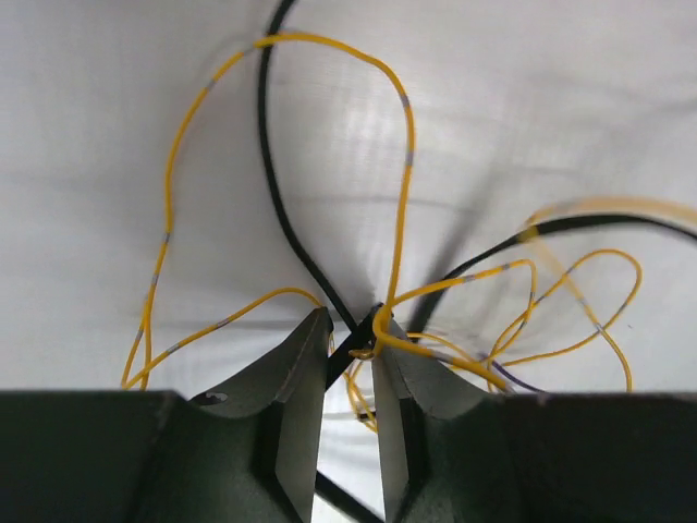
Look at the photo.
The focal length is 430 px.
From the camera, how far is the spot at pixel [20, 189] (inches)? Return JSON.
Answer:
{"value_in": 4.7}
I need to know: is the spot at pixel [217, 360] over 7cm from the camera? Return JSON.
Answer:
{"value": true}
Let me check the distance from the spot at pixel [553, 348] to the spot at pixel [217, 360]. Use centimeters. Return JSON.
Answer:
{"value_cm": 13.6}
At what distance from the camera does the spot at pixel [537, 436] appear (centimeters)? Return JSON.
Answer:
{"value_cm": 3.1}
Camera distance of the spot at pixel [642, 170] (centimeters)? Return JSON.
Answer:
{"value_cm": 14.7}
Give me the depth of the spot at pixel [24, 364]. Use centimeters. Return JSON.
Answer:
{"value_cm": 14.2}
